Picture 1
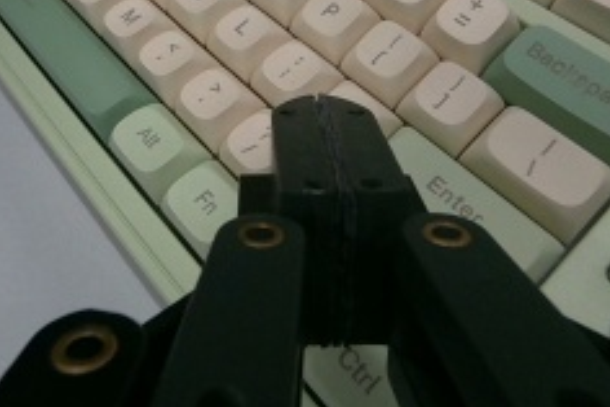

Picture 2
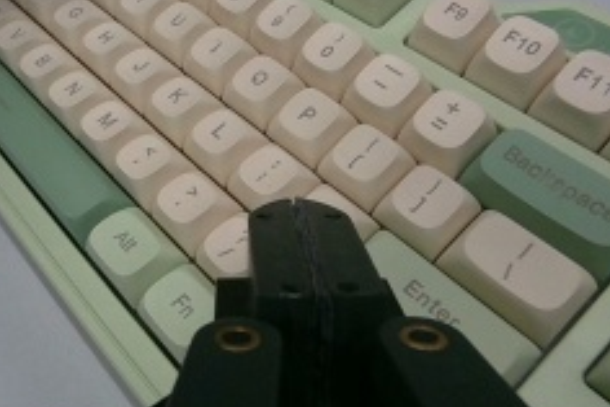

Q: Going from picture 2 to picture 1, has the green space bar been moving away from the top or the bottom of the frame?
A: the bottom
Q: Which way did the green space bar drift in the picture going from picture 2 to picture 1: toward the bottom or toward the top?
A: toward the top
